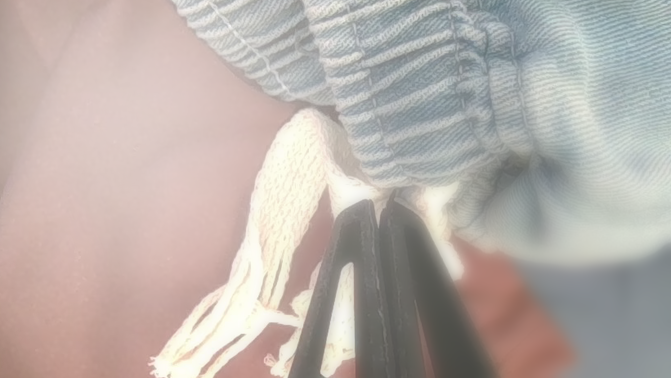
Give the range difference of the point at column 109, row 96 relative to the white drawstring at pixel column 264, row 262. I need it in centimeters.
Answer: -3.1 cm
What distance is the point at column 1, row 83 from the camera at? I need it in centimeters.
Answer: 15.7 cm
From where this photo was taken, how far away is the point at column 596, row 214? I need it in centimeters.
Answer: 14.7 cm
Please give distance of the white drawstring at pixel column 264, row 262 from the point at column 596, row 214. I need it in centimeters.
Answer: 10.6 cm
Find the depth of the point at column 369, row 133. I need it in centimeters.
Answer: 14.7 cm
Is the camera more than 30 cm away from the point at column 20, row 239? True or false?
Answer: false
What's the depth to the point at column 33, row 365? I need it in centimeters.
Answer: 15.8 cm
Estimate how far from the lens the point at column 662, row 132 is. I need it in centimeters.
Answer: 13.8 cm
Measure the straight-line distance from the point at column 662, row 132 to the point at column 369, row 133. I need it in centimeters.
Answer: 7.5 cm
